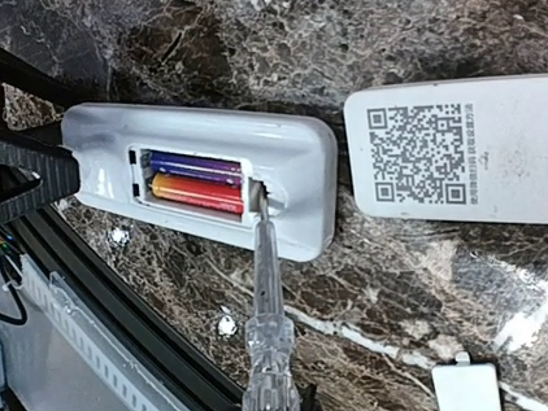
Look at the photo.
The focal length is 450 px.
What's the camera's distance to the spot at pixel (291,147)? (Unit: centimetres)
approximately 13.4 cm
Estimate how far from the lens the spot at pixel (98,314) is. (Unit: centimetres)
approximately 29.1 cm
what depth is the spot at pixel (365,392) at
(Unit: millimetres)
approximately 170 mm
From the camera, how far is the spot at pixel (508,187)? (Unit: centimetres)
approximately 9.6 cm
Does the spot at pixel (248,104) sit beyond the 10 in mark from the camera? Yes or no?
no
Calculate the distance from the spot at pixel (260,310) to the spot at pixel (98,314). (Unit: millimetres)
approximately 226 mm
